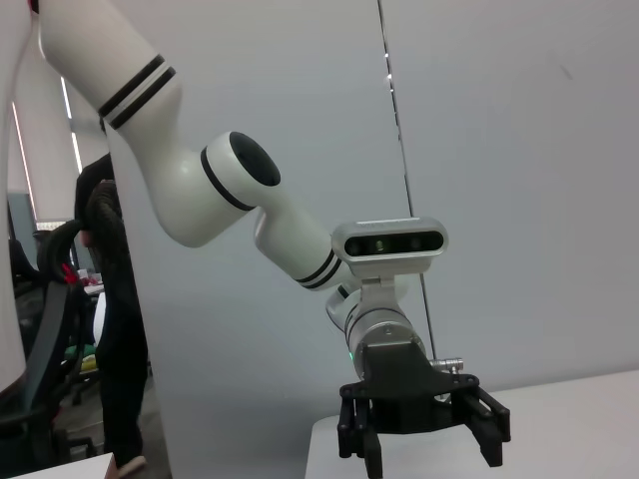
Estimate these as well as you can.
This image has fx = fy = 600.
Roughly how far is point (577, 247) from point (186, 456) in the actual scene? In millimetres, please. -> Straight line: 637 mm.
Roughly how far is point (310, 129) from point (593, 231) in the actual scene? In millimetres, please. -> Straight line: 424 mm.
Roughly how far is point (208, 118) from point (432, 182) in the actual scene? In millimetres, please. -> Straight line: 333 mm.
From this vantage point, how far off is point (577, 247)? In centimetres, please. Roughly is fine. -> Looks like 86 cm.
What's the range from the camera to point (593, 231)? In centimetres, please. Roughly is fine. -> I'd say 86 cm.
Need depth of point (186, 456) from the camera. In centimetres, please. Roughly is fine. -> Close to 89 cm.
